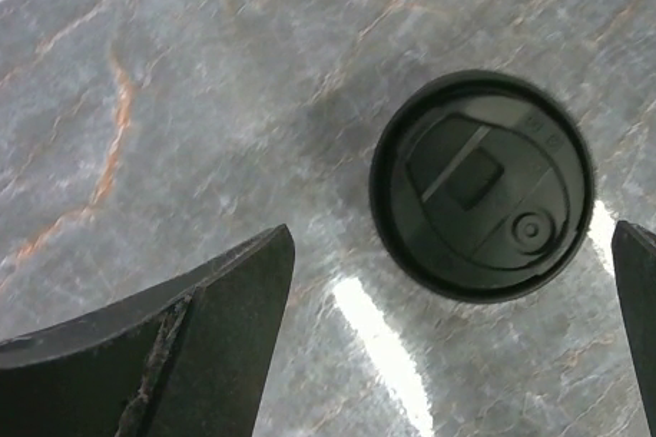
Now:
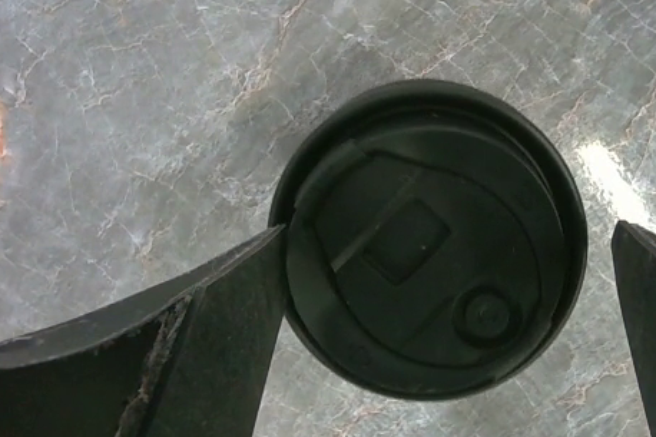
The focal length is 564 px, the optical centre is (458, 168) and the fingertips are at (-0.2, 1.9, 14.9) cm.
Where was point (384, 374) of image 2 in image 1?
[459, 276]
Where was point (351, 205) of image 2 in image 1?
[435, 153]
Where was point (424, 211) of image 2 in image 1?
[485, 157]
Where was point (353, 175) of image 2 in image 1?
[436, 131]
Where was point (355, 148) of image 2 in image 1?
[439, 112]
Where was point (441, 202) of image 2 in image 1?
[498, 150]
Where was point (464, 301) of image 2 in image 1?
[514, 222]
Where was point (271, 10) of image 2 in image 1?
[349, 29]
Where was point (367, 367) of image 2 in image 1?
[448, 271]
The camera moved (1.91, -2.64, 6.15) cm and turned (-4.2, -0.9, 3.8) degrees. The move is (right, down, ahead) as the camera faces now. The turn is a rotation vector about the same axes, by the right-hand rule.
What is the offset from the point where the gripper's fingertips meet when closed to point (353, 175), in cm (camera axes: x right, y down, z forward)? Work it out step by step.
Same point in image 1: (436, 131)
Lens distortion: small
Without the rotation = (436, 131) rotated by (4.2, 0.9, -3.8) degrees = (441, 91)
Disparity in x = 441 - 353 = 88 px
Pixels from centre = 441 - 458 = -17 px
Depth = (focal length · move right - pixels from centre · move ahead) / disparity = (564 · 1.91 - (-17) · 6.15) / 88 = (1077.24 - (-104.55)) / 88 = 1181.79 / 88 = 13.4 cm
Right of the camera = (x - centre x) · depth / focal length = (353 - 458) · 13.4 / 564 = -2.5 cm
Down from the camera = (y - centre y) · depth / focal length = (175 - 168) · 13.4 / 564 = 0.2 cm
From the fingertips = (right, down, depth) - fingertips = (-2.5, 0.2, 13.4) - (-0.2, 1.9, 14.9) = (-2.3, -1.7, -1.5) cm
Between the fingers? no
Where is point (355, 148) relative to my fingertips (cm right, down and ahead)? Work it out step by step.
Same point in image 1: (439, 112)
Lens distortion: small
Without the rotation = (439, 112) rotated by (4.2, 0.9, -3.8) degrees = (443, 71)
Disparity in x = 443 - 355 = 88 px
Pixels from centre = 443 - 458 = -15 px
Depth = (focal length · move right - pixels from centre · move ahead) / disparity = (564 · 1.91 - (-15) · 6.15) / 88 = (1077.24 - (-92.25)) / 88 = 1169.49 / 88 = 13.3 cm
Right of the camera = (x - centre x) · depth / focal length = (355 - 458) · 13.3 / 564 = -2.4 cm
Down from the camera = (y - centre y) · depth / focal length = (148 - 168) · 13.3 / 564 = -0.5 cm
From the fingertips = (right, down, depth) - fingertips = (-2.4, -0.5, 13.3) - (-0.2, 1.9, 14.9) = (-2.2, -2.4, -1.6) cm
Between the fingers? no
